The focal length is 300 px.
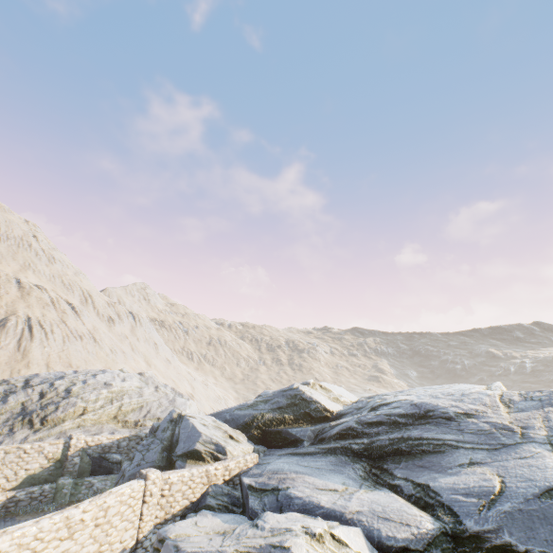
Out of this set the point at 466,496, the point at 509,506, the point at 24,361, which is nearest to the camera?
the point at 509,506

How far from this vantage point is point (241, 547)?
728cm

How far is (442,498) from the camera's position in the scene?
9640 mm

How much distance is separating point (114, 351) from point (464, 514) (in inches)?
2647

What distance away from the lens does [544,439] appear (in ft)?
36.5

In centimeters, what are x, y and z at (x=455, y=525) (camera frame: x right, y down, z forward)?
(535, 743, 856)

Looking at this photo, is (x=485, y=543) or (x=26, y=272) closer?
(x=485, y=543)

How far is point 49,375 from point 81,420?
29.4 feet

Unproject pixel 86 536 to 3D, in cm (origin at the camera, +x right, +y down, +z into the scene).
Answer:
(-615, 849, 974)

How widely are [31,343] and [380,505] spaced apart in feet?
185

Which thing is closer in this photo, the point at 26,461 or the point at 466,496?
the point at 466,496

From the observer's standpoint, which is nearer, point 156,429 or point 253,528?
point 253,528

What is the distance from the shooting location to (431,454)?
1255cm

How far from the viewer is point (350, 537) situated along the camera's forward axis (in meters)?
8.23

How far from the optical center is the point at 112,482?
17914 millimetres

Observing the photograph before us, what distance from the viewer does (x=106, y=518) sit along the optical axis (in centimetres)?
1038

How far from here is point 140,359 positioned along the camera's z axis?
7320cm

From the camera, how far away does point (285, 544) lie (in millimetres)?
7057

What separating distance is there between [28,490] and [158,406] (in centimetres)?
1171

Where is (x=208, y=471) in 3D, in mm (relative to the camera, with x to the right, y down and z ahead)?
(-3171, 9247, 14069)

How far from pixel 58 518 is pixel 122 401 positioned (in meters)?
18.0

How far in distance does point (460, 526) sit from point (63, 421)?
2478 cm

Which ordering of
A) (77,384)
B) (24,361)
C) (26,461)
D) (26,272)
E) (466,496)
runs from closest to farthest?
1. (466,496)
2. (26,461)
3. (77,384)
4. (24,361)
5. (26,272)
